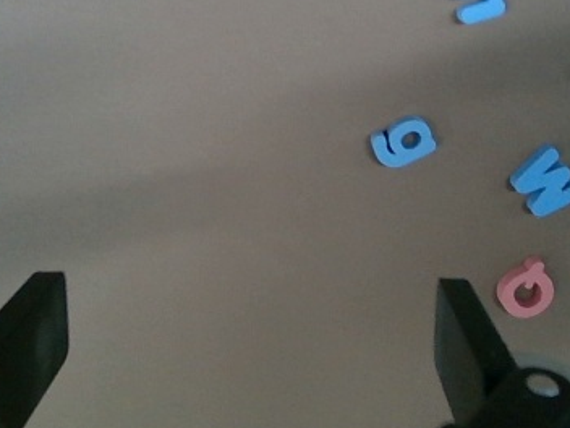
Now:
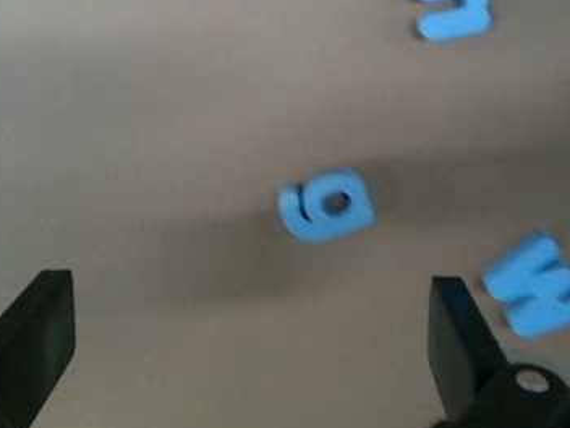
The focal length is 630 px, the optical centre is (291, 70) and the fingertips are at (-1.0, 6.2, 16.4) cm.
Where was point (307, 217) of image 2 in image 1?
[392, 151]
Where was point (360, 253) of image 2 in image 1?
[429, 171]
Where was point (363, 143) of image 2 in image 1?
[426, 97]
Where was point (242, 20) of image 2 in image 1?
[338, 20]
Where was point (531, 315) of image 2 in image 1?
[544, 201]
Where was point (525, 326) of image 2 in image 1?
[541, 209]
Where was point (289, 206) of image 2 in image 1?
[379, 146]
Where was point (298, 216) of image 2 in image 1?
[386, 152]
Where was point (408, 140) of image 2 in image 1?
[455, 91]
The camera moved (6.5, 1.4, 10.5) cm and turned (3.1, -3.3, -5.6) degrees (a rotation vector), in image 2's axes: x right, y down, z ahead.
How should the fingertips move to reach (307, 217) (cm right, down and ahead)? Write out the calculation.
Match in image 1: (392, 151)
Lens distortion: small
Corrected for the turn = (392, 151) rotated by (-3.1, 3.3, 5.6) degrees = (420, 198)
Shift in x = 420 - 307 = 113 px
Pixels from centre = 420 - 291 = 129 px
Depth = (focal length * move right - pixels from centre * move ahead) / shift = (630 * 6.5 - 129 * 10.5) / 113 = (4095 - 1354.5) / 113 = 2740.5 / 113 = 24.3 cm
Right of the camera = (x - centre x) * depth / focal length = (307 - 291) * 24.3 / 630 = 0.6 cm
Down from the camera = (y - centre y) * depth / focal length = (217 - 70) * 24.3 / 630 = 5.7 cm
Offset = (right, down, depth) - fingertips = (0.6, 5.7, 24.3) - (-1.0, 6.2, 16.4) = (1.6, -0.5, 7.9) cm
Between the fingers? no
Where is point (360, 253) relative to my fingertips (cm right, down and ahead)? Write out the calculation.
Match in image 1: (429, 171)
Lens distortion: small
Corrected for the turn = (429, 171) rotated by (-3.1, 3.3, 5.6) degrees = (457, 223)
Shift in x = 457 - 360 = 97 px
Pixels from centre = 457 - 291 = 166 px
Depth = (focal length * move right - pixels from centre * move ahead) / shift = (630 * 6.5 - 166 * 10.5) / 97 = (4095 - 1743) / 97 = 2352 / 97 = 24.2 cm
Right of the camera = (x - centre x) * depth / focal length = (360 - 291) * 24.2 / 630 = 2.7 cm
Down from the camera = (y - centre y) * depth / focal length = (253 - 70) * 24.2 / 630 = 7.0 cm
Offset = (right, down, depth) - fingertips = (2.7, 7.0, 24.2) - (-1.0, 6.2, 16.4) = (3.7, 0.8, 7.8) cm
Between the fingers? no
